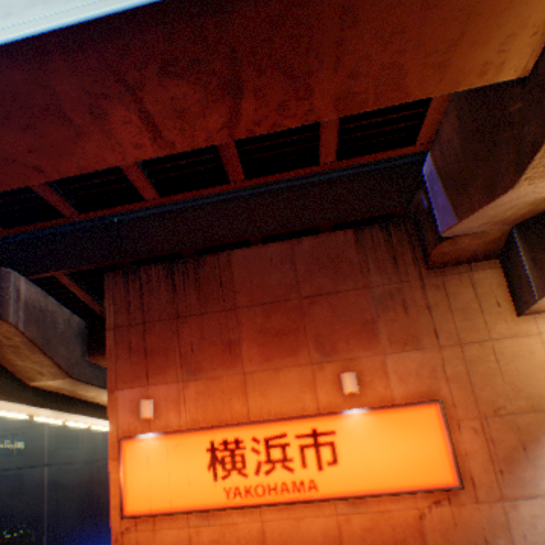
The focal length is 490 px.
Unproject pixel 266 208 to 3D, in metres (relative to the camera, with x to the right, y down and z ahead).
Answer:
(-0.23, -1.53, 12.17)

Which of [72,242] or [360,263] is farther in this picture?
[72,242]

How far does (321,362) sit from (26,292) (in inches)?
301

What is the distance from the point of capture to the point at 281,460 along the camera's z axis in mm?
9749

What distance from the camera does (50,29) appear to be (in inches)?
168

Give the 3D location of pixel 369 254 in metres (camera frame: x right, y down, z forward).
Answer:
(2.11, -0.37, 11.41)

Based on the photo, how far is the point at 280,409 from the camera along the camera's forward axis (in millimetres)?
10311

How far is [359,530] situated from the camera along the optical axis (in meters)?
9.37

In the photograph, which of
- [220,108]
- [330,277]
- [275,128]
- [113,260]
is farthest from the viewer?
[113,260]

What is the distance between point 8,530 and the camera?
69.0ft

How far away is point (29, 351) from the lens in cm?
1205

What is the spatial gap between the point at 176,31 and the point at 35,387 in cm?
1270

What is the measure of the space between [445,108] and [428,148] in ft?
3.86

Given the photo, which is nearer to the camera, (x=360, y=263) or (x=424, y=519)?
(x=424, y=519)

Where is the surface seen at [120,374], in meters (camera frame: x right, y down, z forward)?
(-3.58, 2.40, 10.87)

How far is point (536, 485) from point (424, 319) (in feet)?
11.9

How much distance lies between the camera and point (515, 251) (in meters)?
10.2

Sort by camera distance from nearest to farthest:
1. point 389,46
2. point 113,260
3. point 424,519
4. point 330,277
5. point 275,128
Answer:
point 389,46 < point 275,128 < point 424,519 < point 330,277 < point 113,260

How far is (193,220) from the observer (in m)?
12.2

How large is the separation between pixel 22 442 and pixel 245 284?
110 ft

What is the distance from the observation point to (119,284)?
1171cm

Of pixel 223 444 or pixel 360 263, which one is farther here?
pixel 360 263

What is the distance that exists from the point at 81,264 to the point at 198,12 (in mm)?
9046
